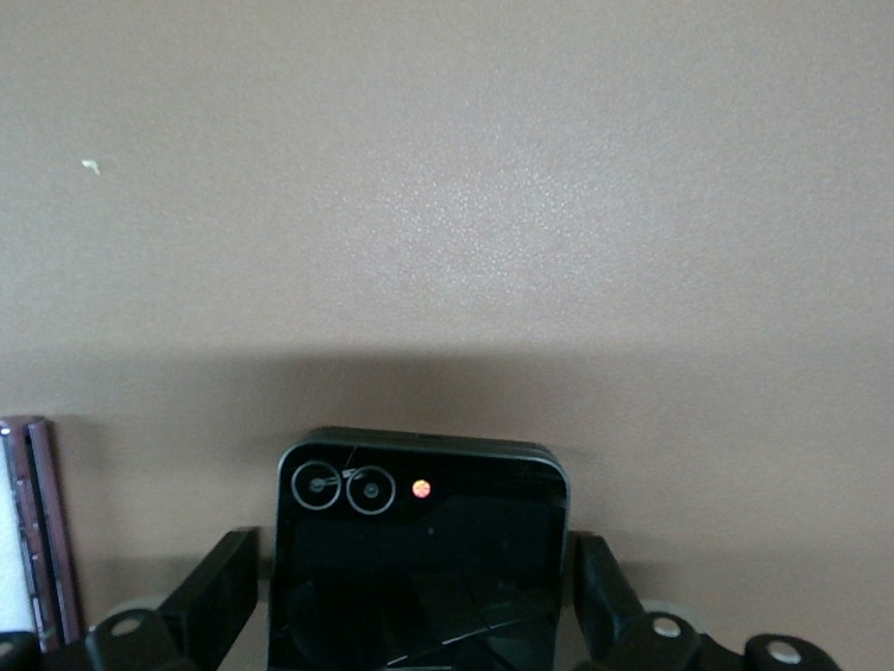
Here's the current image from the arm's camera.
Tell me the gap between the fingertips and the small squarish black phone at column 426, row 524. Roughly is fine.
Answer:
Distance is 4 cm.
